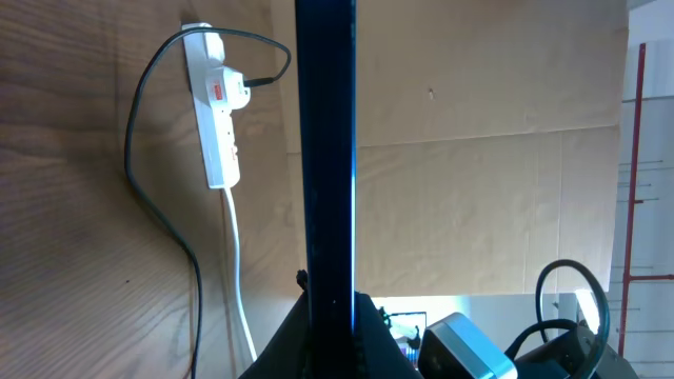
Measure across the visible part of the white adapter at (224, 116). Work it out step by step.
True span ~ 19.6 cm
Opposite edges: (210, 32), (236, 183)
Span in the image = sqrt((236 - 210)**2 + (183 - 32)**2) = 153 px
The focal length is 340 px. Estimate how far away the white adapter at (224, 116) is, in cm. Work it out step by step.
Distance = focal length * true span / span in the image = 340 * 19.6 / 153 = 43.6 cm
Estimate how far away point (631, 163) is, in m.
3.01
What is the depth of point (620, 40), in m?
0.74
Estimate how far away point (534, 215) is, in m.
0.85
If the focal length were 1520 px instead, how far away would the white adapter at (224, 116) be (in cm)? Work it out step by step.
Distance = focal length * true span / span in the image = 1520 * 19.6 / 153 = 194.7 cm
